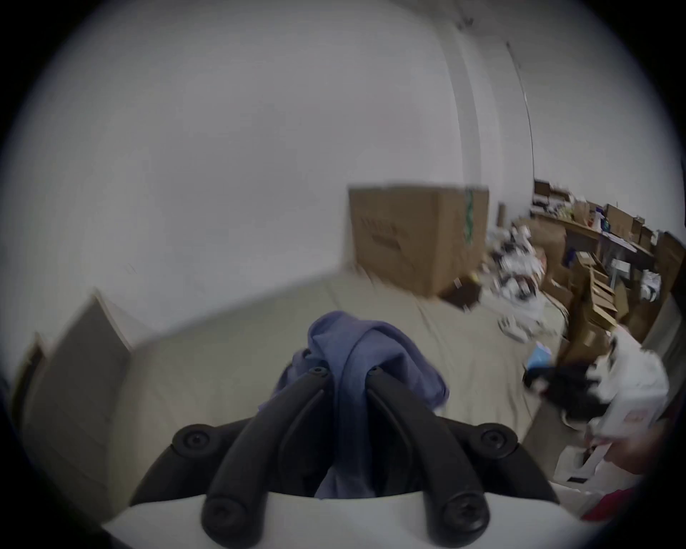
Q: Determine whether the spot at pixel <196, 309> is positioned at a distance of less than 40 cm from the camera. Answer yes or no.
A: No
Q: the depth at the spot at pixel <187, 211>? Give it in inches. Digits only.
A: 28.7
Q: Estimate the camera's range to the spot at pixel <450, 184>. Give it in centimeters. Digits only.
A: 163.5
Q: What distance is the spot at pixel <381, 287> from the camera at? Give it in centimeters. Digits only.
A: 101.2
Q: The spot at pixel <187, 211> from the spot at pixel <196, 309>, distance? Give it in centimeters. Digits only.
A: 50.4
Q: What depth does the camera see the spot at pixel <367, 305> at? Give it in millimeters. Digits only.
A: 879
